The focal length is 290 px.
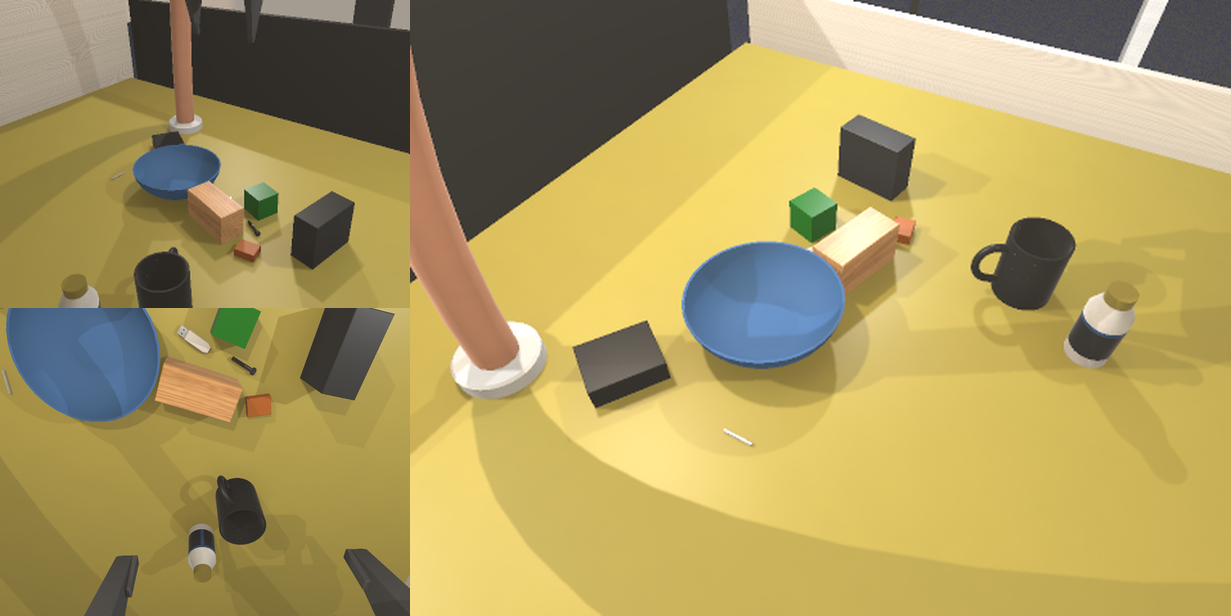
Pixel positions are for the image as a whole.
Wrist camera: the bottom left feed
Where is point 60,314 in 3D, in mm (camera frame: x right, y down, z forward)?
(-182, -186, 363)

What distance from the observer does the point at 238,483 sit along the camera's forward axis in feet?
1.597

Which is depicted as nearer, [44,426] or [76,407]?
[76,407]

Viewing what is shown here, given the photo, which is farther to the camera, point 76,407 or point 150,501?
point 150,501

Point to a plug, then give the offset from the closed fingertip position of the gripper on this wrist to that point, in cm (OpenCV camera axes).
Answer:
(194, 339), offset (-3.0, -20.2, 26.2)

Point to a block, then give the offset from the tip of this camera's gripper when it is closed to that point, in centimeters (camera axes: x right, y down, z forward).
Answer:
(198,389), offset (-2.4, -13.1, 24.5)

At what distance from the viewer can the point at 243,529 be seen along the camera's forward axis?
0.487m

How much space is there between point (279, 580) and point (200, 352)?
0.506m

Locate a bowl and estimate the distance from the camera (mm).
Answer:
[85,358], 394 mm

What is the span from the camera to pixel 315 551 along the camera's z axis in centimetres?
59.7

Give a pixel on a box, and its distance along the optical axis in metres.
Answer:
(344,350), 0.324 metres

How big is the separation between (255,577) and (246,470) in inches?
10.93

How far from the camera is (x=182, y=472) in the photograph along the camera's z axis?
0.493m

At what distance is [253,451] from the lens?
47.7 centimetres

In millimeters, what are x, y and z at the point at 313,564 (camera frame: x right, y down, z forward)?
(233, 221, 616)

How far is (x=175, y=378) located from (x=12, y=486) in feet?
1.170

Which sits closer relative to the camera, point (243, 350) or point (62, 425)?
point (243, 350)

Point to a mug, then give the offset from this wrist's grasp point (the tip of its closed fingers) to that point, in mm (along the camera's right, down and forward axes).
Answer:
[240,520], offset (47, 65, 387)

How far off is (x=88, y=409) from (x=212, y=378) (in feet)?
0.584

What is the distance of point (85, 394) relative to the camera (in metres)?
0.405

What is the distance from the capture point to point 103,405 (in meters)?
0.404

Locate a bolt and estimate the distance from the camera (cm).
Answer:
(244, 366), 40.3 cm

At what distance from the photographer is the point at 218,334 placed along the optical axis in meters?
0.348
